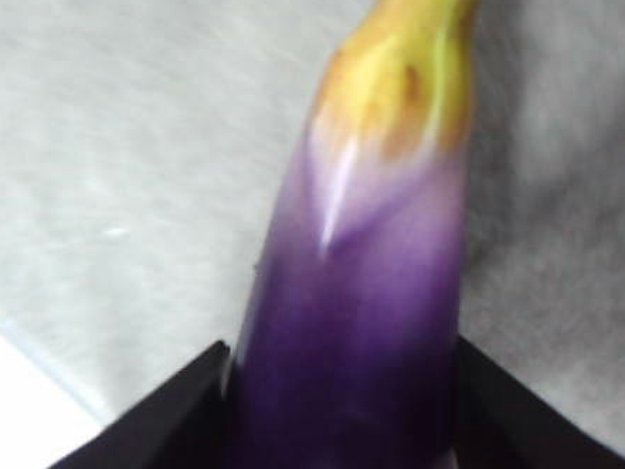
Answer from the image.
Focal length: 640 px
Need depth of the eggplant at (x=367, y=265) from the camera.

88 mm.

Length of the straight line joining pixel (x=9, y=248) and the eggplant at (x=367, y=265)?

104 mm.

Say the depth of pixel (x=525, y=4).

105 mm.

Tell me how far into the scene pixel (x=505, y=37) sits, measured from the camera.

107 mm.

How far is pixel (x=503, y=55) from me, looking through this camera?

108 mm.

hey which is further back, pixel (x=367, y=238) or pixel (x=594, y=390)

Pixel (x=594, y=390).

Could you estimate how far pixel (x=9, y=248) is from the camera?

155 mm.

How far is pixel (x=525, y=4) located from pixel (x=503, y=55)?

9 mm.

